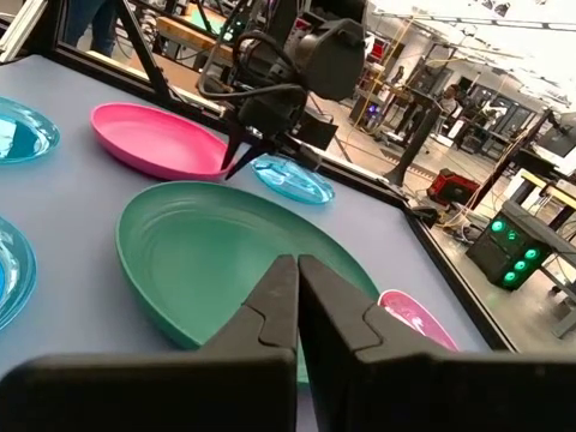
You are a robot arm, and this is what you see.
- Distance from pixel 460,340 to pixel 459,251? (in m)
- My estimate is 3.192 metres.
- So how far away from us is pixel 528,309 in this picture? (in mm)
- Close to 2985 millimetres.
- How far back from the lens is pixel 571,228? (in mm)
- 3214 millimetres.
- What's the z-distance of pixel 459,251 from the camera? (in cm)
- Looks like 340.1 centimetres.
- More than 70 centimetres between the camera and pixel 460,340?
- No
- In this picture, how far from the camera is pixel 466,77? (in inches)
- Roughly 165.6 inches.
